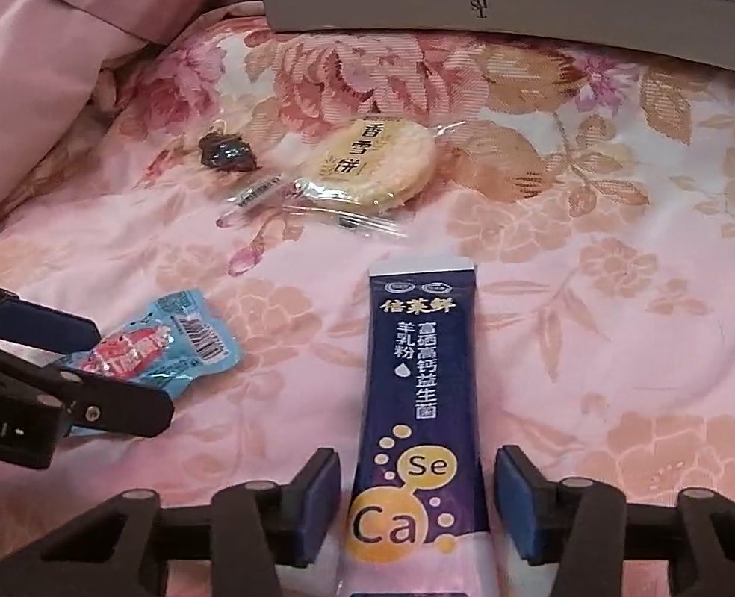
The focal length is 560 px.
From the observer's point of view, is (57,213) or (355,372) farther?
(57,213)

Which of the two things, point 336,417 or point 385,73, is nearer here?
point 336,417

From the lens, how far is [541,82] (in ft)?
0.896

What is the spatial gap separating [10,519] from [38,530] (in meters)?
0.015

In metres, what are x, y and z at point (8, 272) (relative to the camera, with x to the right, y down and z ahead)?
(-0.220, -0.019, 0.287)

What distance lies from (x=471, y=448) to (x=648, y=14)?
0.225m

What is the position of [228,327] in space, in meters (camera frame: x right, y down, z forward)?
(-0.059, 0.012, 0.232)

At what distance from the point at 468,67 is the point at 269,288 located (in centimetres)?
16.7

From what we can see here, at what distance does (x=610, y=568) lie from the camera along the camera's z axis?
0.062 metres

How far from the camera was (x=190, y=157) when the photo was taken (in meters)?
0.360

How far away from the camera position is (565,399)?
177 millimetres

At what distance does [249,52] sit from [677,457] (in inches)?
14.21

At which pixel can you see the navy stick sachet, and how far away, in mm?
(420, 407), 146 mm

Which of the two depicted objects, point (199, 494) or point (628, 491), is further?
point (199, 494)

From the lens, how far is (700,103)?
233 millimetres

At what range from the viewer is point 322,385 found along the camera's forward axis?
0.197 meters

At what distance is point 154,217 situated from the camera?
30.9 cm

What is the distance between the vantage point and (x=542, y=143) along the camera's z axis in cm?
27.8
